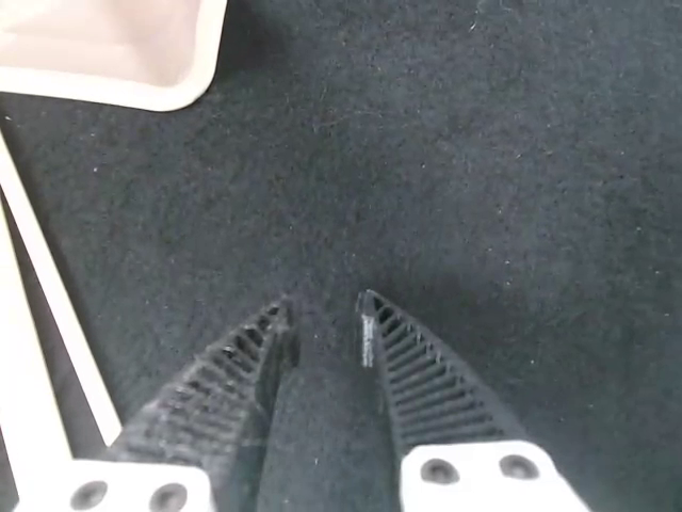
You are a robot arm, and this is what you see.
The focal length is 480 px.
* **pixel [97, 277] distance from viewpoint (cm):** 16.2
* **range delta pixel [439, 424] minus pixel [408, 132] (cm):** -8.2
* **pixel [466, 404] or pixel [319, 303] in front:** pixel [466, 404]
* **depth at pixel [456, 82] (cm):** 17.6
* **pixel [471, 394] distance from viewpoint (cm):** 9.6
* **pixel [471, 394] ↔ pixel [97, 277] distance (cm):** 12.6
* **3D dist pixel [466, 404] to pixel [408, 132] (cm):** 10.6
